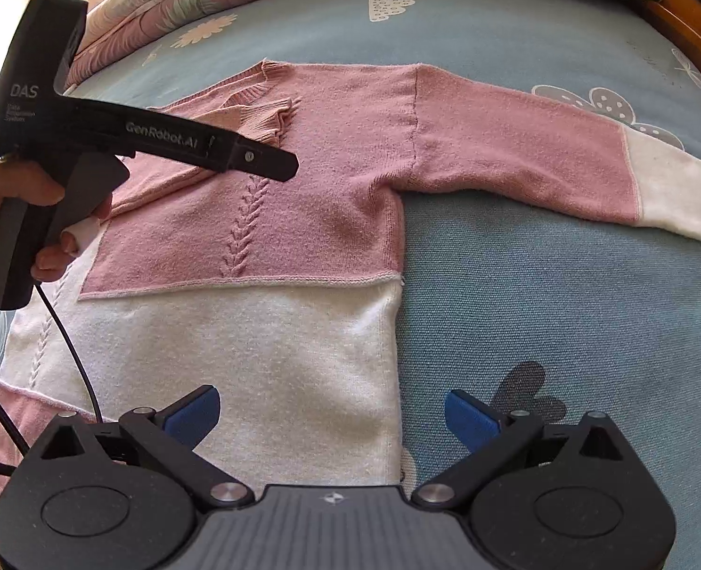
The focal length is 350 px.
how far is point <599, 405> from point <245, 62> in real life
(in cm) Round it. Leave out the unit. -> 51
Need the closer of point <599, 405> and point <232, 335> to the camera. -> point <599, 405>
Please identify which of point <326, 393> and point <452, 71> is nearest the camera. -> point <326, 393>
